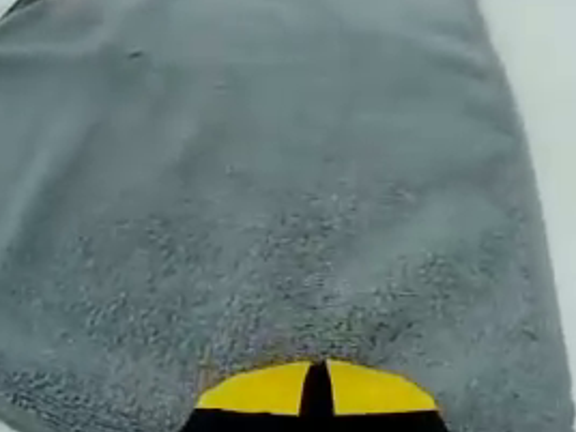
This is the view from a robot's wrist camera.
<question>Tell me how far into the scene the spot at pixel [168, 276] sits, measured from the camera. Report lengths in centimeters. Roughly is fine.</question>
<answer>~14 centimeters</answer>
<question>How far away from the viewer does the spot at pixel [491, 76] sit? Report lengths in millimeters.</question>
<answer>~195 millimeters</answer>
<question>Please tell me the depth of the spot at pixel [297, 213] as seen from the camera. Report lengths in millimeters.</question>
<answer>~155 millimeters</answer>
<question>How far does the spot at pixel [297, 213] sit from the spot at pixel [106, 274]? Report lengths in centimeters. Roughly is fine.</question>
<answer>~7 centimeters</answer>
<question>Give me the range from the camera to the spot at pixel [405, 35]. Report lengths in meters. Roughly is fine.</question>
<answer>~0.22 meters</answer>
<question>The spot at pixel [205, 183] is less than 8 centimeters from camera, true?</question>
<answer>no</answer>
